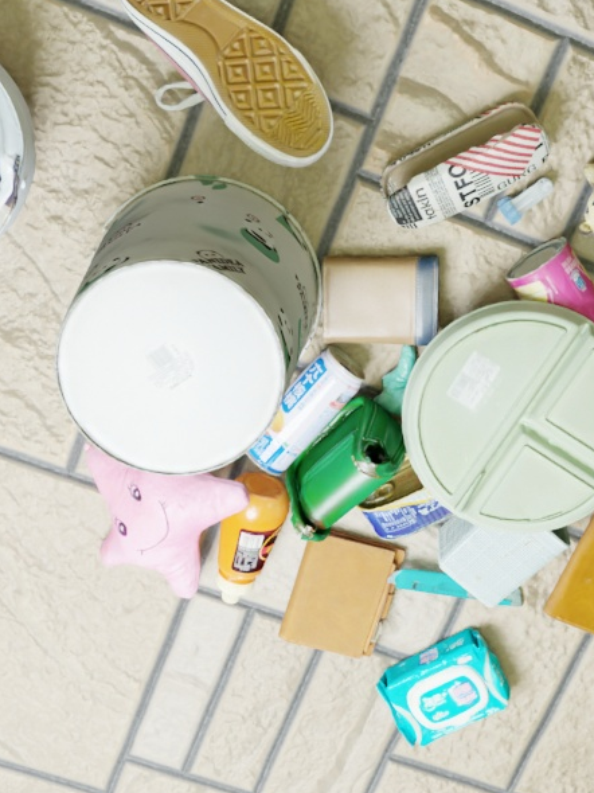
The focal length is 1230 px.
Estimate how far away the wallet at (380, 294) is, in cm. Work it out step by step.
Edges: (322, 301), (438, 301)
Physical span across the line of sight ≈ 11.3 cm
Apparent span = 438 - 322 = 116 px
Distance = focal length × physical span / apparent span = 1230 × 11.3 / 116 = 119.8 cm
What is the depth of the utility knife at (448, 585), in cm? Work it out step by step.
Edges: (392, 576), (523, 596)
Physical span across the line of sight ≈ 14.2 cm
Apparent span = √((523 - 392)² + (596 - 576)²) = 133 px
Distance = focal length × physical span / apparent span = 1230 × 14.2 / 133 = 131.3 cm
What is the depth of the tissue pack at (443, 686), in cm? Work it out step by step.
Edges: (391, 715), (498, 661)
Physical span across the line of sight ≈ 13.1 cm
Apparent span = √((498 - 391)² + (715 - 661)²) = 120 px
Distance = focal length × physical span / apparent span = 1230 × 13.1 / 120 = 134.3 cm
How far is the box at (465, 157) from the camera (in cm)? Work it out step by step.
Edges: (387, 208), (542, 126)
Physical span across the line of sight ≈ 16.5 cm
Apparent span = √((542 - 387)² + (208 - 126)²) = 175 px
Distance = focal length × physical span / apparent span = 1230 × 16.5 / 175 = 116.0 cm
